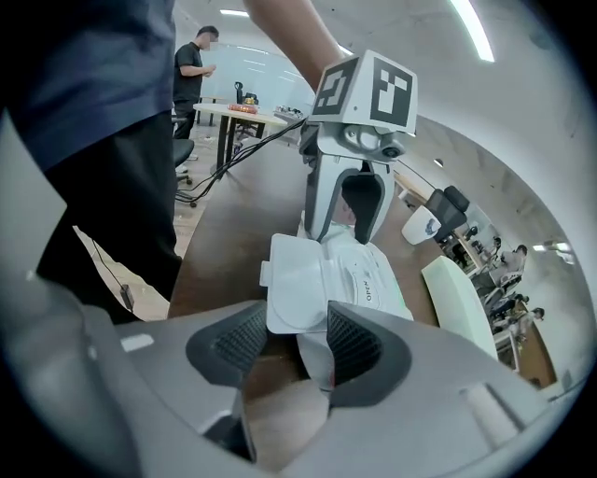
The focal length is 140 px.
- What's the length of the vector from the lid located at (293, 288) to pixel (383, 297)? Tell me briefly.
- About 9.9 cm, straight-line.
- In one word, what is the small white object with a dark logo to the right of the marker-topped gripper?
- cup
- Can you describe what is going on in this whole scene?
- A gripper with black-and-white square markers on top is held over a white package with a flip-up lid, while the camera's own gripper jaws reach in from the bottom. Someone in a dark blue top and black trousers stands close by on the left. Behind them is a bright room with desks, chairs and several other people.
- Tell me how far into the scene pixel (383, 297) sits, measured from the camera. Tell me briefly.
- Somewhere near 12.9 cm.
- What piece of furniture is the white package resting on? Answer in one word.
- table
